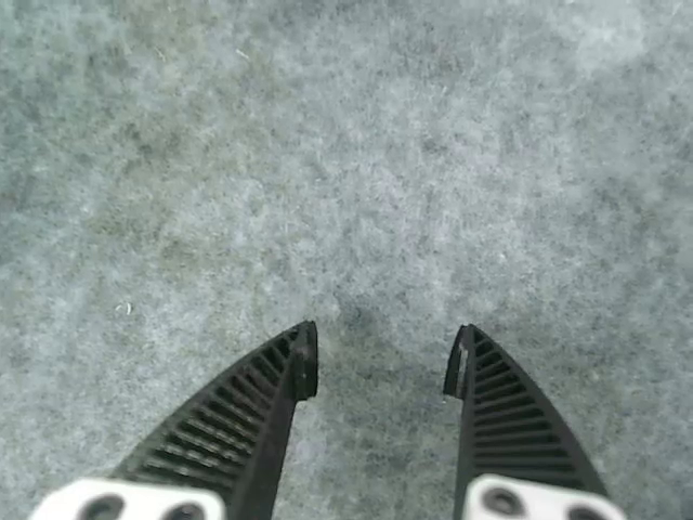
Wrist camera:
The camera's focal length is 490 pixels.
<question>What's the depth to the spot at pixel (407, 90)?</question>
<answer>0.143 m.</answer>
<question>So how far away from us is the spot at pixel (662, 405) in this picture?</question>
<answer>0.135 m.</answer>
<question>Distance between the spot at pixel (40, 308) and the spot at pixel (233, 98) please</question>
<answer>0.081 m.</answer>
